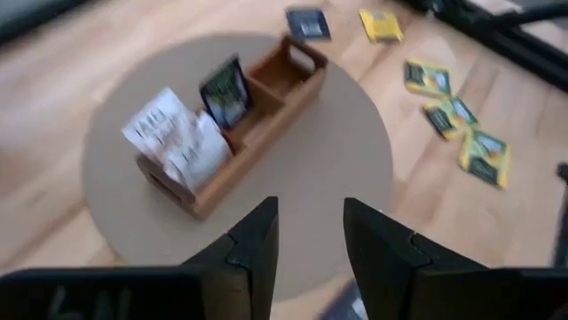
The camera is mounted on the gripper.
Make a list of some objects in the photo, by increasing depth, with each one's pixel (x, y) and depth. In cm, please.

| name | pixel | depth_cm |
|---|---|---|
| white packet | [190, 148] | 25.9 |
| round gray placemat | [339, 148] | 38.2 |
| wooden box | [290, 77] | 40.6 |
| yellow and green packet | [484, 156] | 41.0 |
| yellow and green packet | [451, 117] | 43.3 |
| yellow and green packet | [422, 77] | 46.2 |
| dark blue tea packet | [304, 23] | 47.6 |
| yellow tea packet | [378, 26] | 50.2 |

